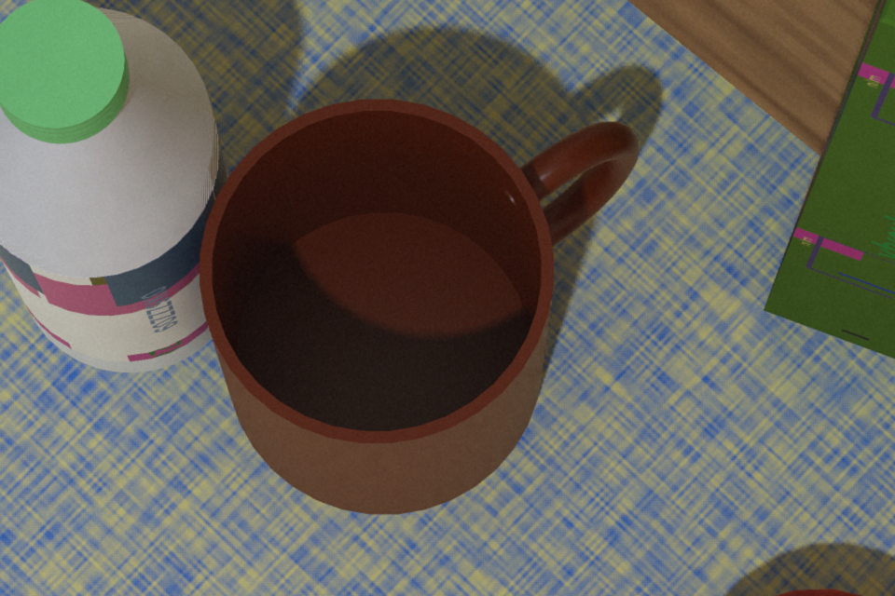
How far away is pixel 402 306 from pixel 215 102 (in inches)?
3.05

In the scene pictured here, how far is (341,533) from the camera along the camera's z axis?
0.928 meters

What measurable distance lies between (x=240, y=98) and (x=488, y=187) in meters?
0.108

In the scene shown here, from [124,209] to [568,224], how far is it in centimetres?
15.7

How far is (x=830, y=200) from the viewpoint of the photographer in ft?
2.682

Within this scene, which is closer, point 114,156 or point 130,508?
point 114,156

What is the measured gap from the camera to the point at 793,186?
94.9 centimetres

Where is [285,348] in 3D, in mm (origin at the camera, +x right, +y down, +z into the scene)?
(-43, 14, 935)

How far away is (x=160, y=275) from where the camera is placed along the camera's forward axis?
84.5 cm

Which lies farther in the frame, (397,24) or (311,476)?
(397,24)

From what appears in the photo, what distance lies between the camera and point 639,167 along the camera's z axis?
0.950 m

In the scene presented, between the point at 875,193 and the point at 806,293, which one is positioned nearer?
the point at 875,193

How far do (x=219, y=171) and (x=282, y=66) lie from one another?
12.2 centimetres

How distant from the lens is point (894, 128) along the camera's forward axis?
0.748 m

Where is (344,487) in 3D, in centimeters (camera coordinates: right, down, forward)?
(-2.6, 4.9, 89.3)

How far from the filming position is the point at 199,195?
32.24 inches

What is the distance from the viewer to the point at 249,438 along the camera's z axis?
0.925 metres
